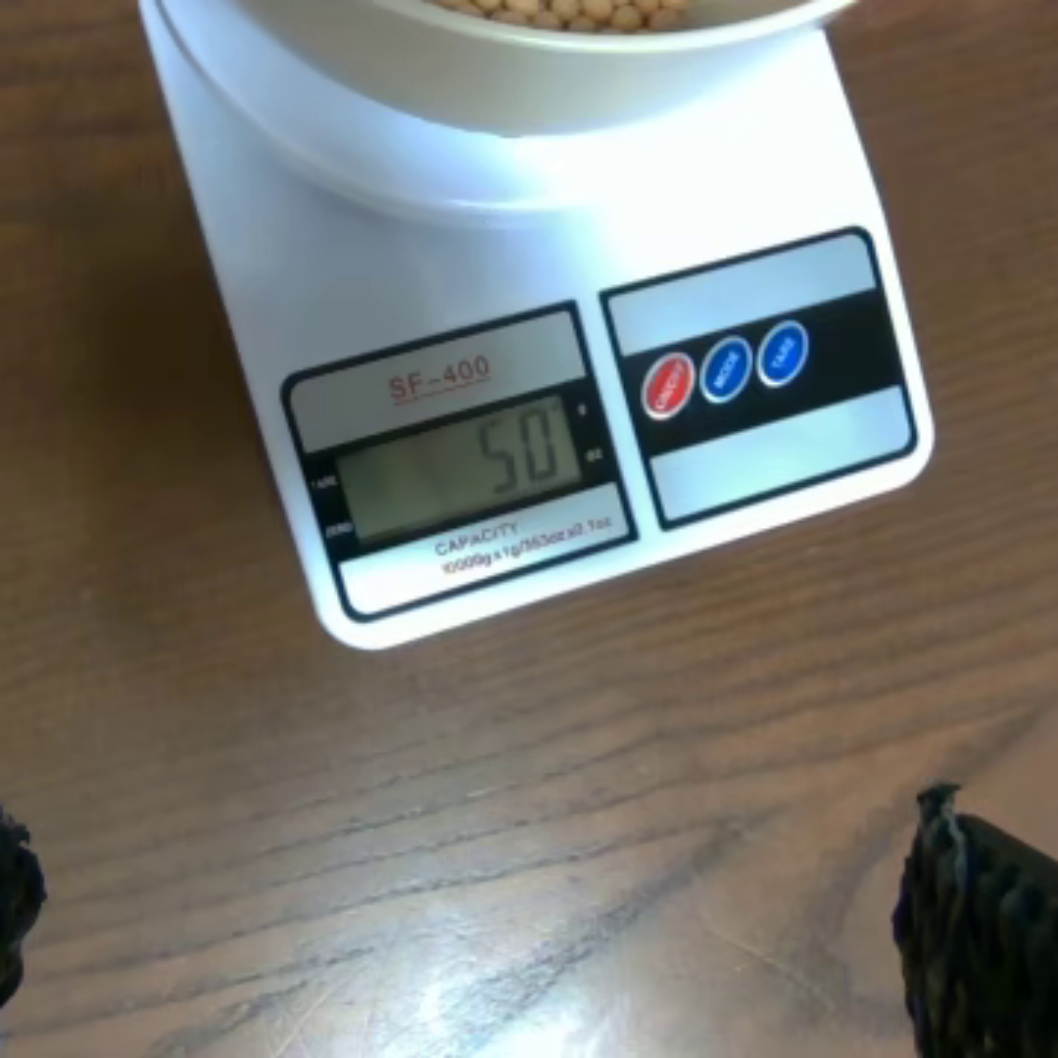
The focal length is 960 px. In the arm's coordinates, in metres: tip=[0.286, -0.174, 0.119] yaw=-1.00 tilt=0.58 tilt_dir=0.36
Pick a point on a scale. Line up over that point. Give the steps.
Scale: at (574, 327)
Going straight down, the gripper lands at: (392, 739)
Gap right in the picture ~ 0.036 m
Gap up in the picture ~ 0.092 m
Picture right, in the arm's axes = (cos(yaw), sin(yaw)) = (cos(-1.00), sin(-1.00)) = (0.540, -0.841)
Picture up, in the arm's axes = (-sin(yaw), cos(yaw)) = (0.841, 0.540)
Move = gap right * picture right + gap up * picture up = 0.036 * (0.540, -0.841) + 0.092 * (0.841, 0.540) = (0.097, 0.019) m
Goal = tip + move = (0.286, -0.174) + (0.097, 0.019) = (0.383, -0.155) m
Distance to move = sqrt(0.097**2 + 0.019**2) = 0.099 m
Lined up to begin with (within 0.02 m)? 0.099 >= 0.02, so no
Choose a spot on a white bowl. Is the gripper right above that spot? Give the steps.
White bowl: at (483, 74)
Going straight down, the gripper lands at: (392, 739)
Gap right in the picture ~ 0.005 m
Gap up in the picture ~ 0.106 m
Picture right, in the arm's axes = (cos(yaw), sin(yaw)) = (cos(-1.00), sin(-1.00)) = (0.540, -0.841)
Picture up, in the arm's axes = (-sin(yaw), cos(yaw)) = (0.841, 0.540)
Move = gap right * picture right + gap up * picture up = 0.005 * (0.540, -0.841) + 0.106 * (0.841, 0.540) = (0.092, 0.053) m
Goal = tip + move = (0.286, -0.174) + (0.092, 0.053) = (0.378, -0.121) m
Distance to move = sqrt(0.092**2 + 0.053**2) = 0.106 m
Lined up (within 0.02 m)? 0.106 >= 0.02, so no
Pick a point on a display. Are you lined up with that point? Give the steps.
Display: at (451, 471)
Going straight down, the gripper lands at: (392, 739)
Gap right in the picture ~ 0.010 m
Gap up in the picture ~ 0.059 m
Picture right, in the arm's axes = (cos(yaw), sin(yaw)) = (cos(-1.00), sin(-1.00)) = (0.540, -0.841)
Picture up, in the arm's axes = (-sin(yaw), cos(yaw)) = (0.841, 0.540)
Move = gap right * picture right + gap up * picture up = 0.010 * (0.540, -0.841) + 0.059 * (0.841, 0.540) = (0.055, 0.023) m
Goal = tip + move = (0.286, -0.174) + (0.055, 0.023) = (0.341, -0.151) m
Distance to move = sqrt(0.055**2 + 0.023**2) = 0.060 m
Lined up (within 0.02 m)? 0.060 >= 0.02, so no
